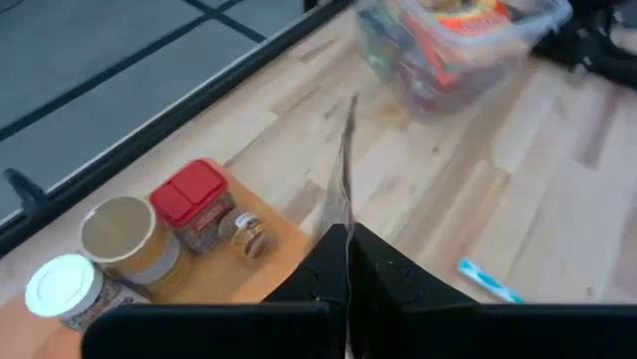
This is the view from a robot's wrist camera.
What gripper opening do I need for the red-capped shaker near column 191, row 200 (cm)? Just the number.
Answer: 6.5
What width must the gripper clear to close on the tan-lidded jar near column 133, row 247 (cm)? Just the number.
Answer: 5.4
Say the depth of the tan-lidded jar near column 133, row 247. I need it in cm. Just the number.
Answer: 24.8
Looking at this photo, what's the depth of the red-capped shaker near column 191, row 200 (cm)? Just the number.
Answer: 29.9
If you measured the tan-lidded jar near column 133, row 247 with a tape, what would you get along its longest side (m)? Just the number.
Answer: 0.107
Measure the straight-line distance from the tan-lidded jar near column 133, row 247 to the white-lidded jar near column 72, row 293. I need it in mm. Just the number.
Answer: 48
